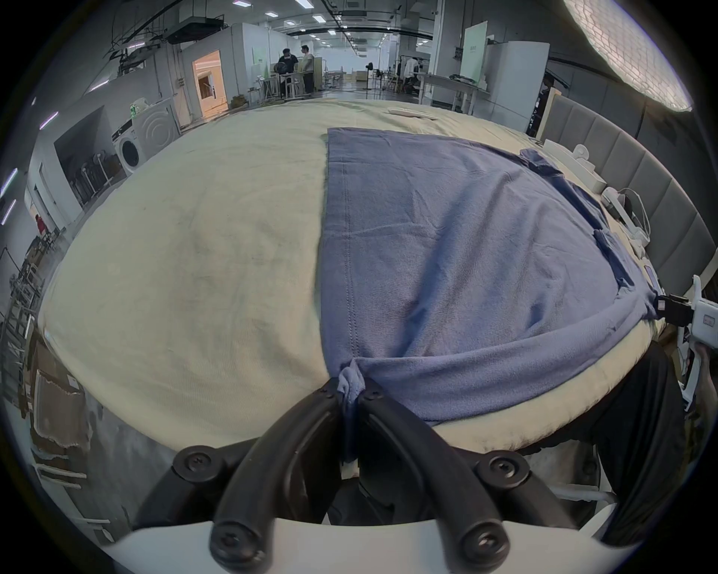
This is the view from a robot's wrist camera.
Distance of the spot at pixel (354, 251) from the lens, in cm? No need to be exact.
Looks like 17 cm.
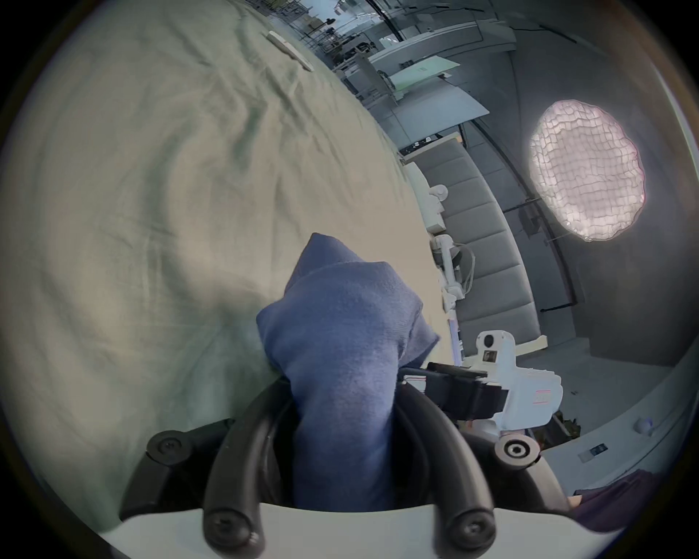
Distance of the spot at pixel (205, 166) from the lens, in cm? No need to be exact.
Looks like 9 cm.
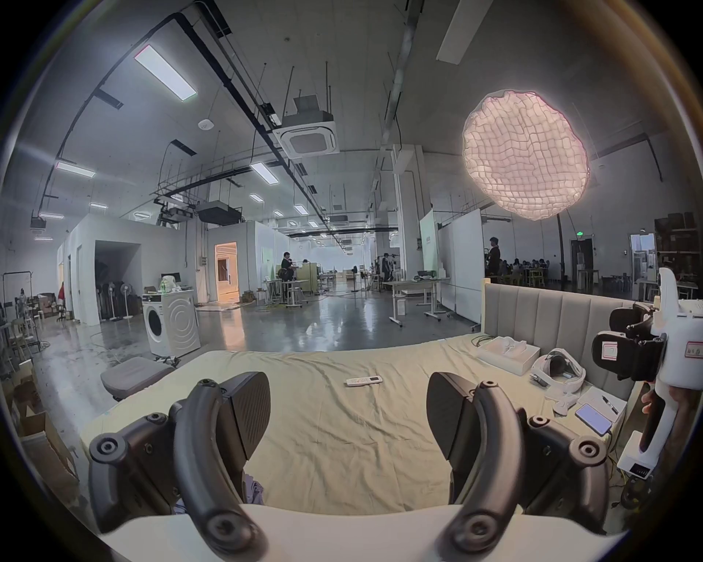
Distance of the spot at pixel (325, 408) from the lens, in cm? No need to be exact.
Looks like 66 cm.
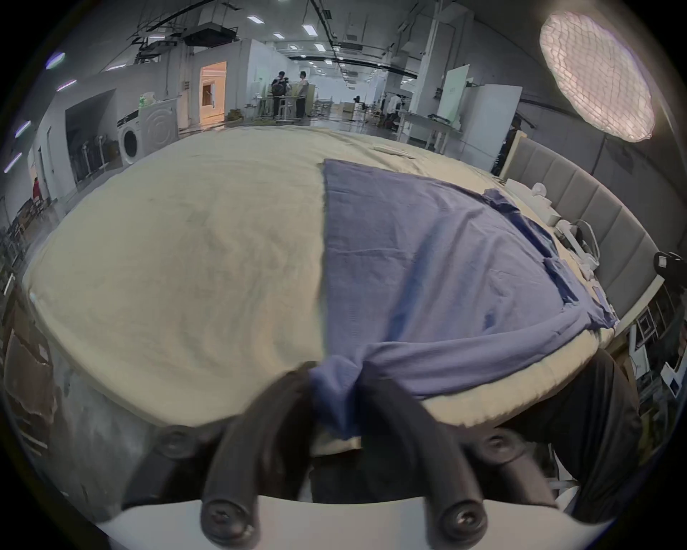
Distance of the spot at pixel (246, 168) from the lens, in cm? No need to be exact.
Looks like 33 cm.
